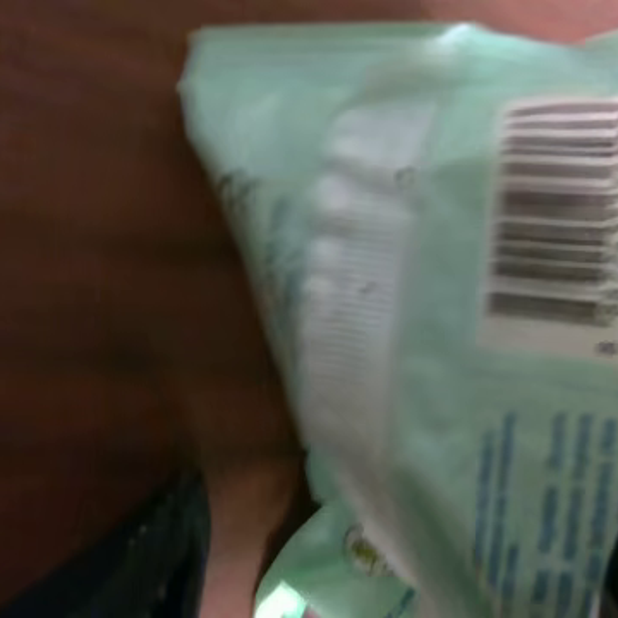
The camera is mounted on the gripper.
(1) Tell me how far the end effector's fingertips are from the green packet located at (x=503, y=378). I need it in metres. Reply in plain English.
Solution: The green packet located at (x=503, y=378) is located 0.043 m from the end effector's fingertips.
